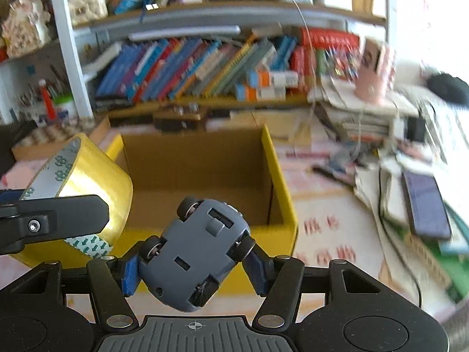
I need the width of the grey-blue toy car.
35 mm
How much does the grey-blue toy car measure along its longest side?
55 mm
